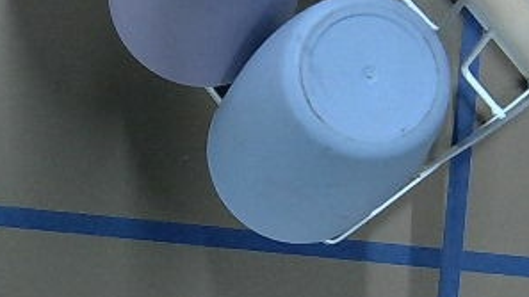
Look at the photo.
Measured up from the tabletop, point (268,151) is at 5.2 inches.
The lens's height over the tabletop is 15.7 inches.
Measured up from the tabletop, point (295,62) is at 6.1 inches.
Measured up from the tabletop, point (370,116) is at 6.1 inches.
